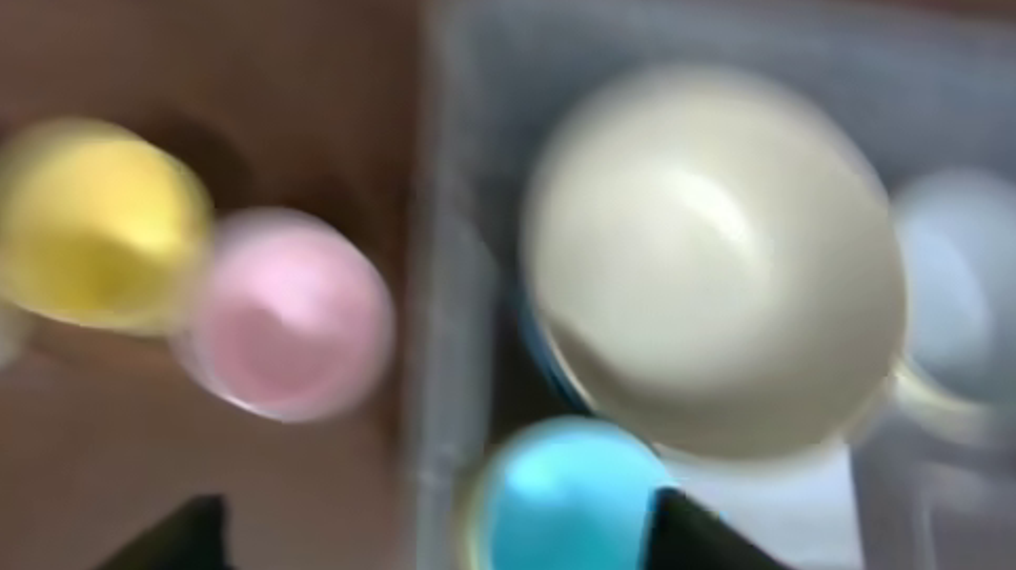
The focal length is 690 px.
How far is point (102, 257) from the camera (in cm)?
30.4
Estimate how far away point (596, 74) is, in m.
0.31
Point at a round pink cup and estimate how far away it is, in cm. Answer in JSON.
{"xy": [293, 316], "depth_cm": 30.7}
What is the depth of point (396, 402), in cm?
34.6
